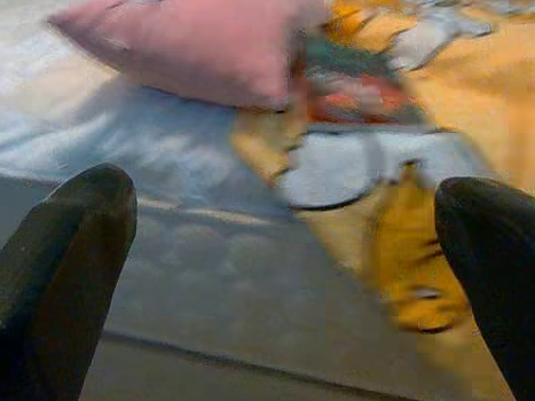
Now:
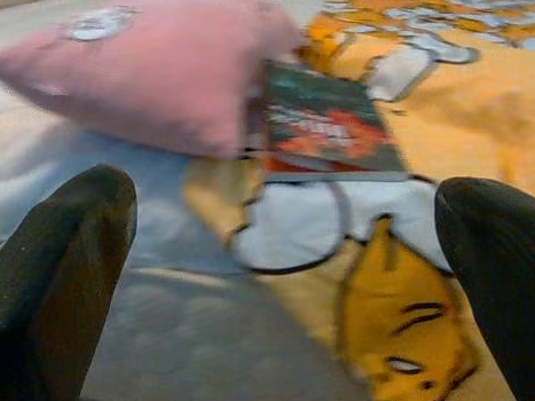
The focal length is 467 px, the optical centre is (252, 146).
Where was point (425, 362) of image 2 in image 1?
[443, 289]
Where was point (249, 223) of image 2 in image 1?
[291, 167]
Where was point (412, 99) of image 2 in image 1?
[434, 65]
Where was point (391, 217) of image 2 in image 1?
[416, 163]
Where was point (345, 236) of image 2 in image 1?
[376, 178]
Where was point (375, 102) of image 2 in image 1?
[399, 69]
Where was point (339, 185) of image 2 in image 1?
[372, 135]
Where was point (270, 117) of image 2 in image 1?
[310, 76]
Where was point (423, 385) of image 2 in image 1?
[441, 308]
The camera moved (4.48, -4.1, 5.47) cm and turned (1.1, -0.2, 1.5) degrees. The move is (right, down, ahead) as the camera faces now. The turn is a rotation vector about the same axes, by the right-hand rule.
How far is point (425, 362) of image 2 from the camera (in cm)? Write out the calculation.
In image 1: (443, 289)
Lens distortion: small
With the camera's turn undone = (443, 289) rotated by (-1.1, 0.2, -1.5) degrees = (450, 294)
Parallax in y = 294 − 362 = -68 px
Pixels from centre = 294 − 146 = 148 px
Depth = (focal length × move down − pixels from centre × move ahead) / parallax = (467 × (-4.1) − 148 × 5.47) / (-68) = (-1914.7 − 809.56) / (-68) = -2724.26 / (-68) = 40.1 cm
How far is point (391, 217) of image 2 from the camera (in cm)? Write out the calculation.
In image 1: (416, 163)
Lens distortion: small
With the camera's turn undone = (416, 163) rotated by (-1.1, 0.2, -1.5) degrees = (418, 168)
Parallax in y = 168 − 217 = -49 px
Pixels from centre = 168 − 146 = 22 px
Depth = (focal length × move down − pixels from centre × move ahead) / parallax = (467 × (-4.1) − 22 × 5.47) / (-49) = (-1914.7 − 120.34) / (-49) = -2035.04 / (-49) = 41.5 cm
